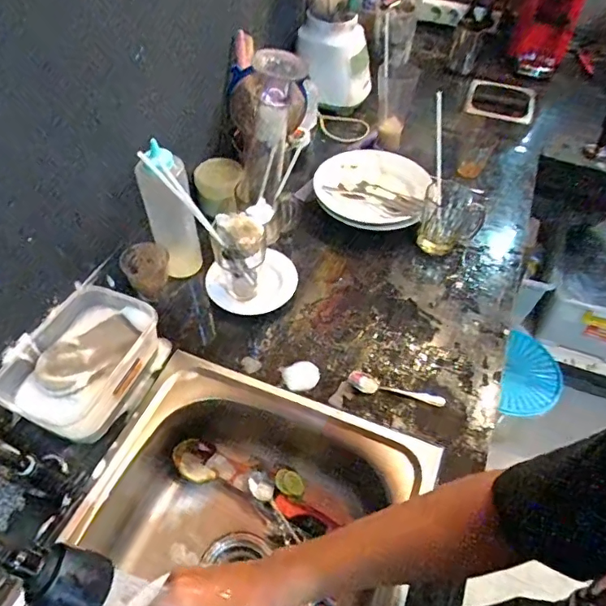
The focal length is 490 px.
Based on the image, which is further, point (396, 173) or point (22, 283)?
point (396, 173)

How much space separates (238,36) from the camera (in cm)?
86.9

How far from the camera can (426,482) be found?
2.056 ft

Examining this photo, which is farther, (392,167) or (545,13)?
(545,13)

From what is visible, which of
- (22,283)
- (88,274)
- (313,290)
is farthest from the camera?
(313,290)

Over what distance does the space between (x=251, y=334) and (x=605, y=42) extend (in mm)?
1265

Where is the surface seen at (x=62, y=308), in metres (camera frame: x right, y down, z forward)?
(-0.337, 0.007, 0.684)

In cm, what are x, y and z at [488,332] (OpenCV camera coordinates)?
(29.6, 4.7, 78.0)

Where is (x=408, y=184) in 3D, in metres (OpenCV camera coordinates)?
(0.210, -0.236, 0.977)

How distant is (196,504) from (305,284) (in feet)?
1.253

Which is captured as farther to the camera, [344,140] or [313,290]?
[344,140]

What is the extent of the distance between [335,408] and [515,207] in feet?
2.063

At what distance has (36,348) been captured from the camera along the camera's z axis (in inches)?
25.65

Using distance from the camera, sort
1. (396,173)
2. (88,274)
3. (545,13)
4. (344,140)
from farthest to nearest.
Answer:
(545,13) → (344,140) → (396,173) → (88,274)

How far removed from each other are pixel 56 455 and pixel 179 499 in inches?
7.41

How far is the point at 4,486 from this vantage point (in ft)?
1.898

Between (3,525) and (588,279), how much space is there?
5.129 feet

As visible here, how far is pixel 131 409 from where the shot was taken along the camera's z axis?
26.51 inches

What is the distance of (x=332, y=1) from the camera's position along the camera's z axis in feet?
3.305

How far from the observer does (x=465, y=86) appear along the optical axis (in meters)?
1.317

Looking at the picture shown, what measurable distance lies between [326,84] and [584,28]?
2.318 ft

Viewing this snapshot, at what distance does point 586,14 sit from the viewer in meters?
1.386

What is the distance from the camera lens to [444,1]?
138.7 cm
